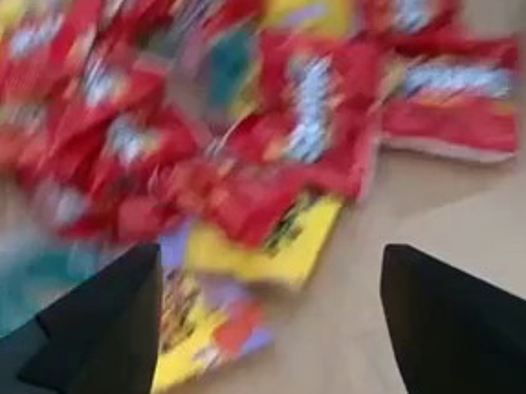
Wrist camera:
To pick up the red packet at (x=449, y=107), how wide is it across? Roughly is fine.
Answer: 0.06m
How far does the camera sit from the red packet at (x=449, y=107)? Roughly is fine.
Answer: 0.29m
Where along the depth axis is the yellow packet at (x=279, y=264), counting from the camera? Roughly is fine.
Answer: 0.26m
